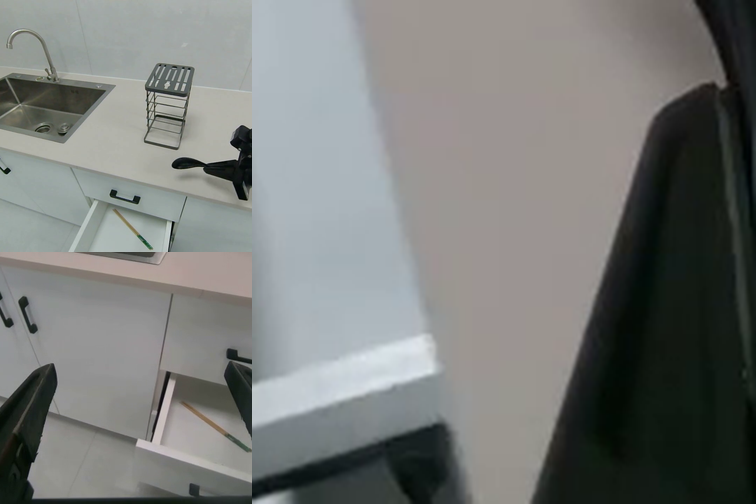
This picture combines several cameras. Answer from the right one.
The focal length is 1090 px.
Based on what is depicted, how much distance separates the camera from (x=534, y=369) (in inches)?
7.73

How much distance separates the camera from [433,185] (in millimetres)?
206

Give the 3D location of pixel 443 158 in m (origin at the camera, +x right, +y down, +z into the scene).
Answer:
(-0.010, -0.018, 0.207)

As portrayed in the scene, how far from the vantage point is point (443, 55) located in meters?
0.212

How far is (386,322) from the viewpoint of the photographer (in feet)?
2.065

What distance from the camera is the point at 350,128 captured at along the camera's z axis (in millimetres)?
662

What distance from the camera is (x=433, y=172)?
20.7cm

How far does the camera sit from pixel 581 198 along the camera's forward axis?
0.669ft

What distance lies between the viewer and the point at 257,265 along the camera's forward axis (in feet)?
2.113

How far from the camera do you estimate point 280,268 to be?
25.28 inches
